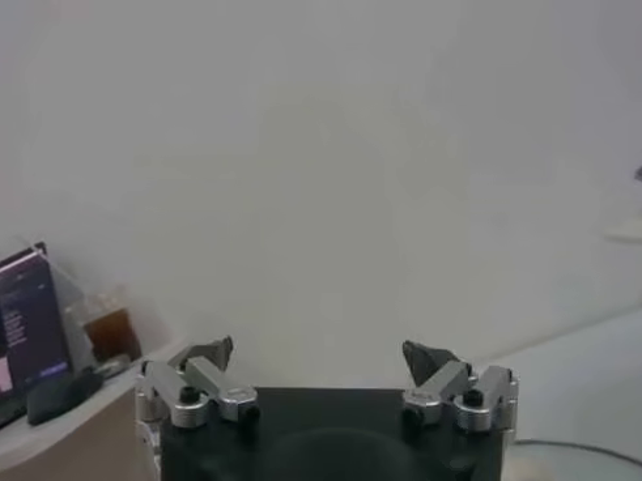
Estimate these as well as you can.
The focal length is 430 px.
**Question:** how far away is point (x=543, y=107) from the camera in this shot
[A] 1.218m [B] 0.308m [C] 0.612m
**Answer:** C

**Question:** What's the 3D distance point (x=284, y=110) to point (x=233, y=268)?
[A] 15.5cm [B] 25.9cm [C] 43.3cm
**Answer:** B

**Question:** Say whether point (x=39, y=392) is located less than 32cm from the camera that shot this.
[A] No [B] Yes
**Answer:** A

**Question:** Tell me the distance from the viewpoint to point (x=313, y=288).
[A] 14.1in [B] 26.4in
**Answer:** B

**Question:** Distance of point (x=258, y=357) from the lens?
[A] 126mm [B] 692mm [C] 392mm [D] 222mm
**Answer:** B

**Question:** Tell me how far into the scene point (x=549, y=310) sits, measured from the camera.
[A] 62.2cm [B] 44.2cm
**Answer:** A

